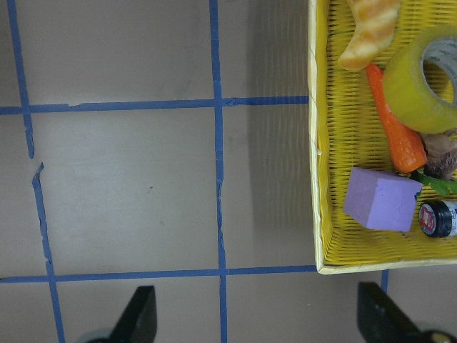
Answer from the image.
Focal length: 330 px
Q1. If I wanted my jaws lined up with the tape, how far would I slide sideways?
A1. Right: 18.2cm.

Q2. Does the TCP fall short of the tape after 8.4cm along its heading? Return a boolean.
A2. True

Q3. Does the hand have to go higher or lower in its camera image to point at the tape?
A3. Up.

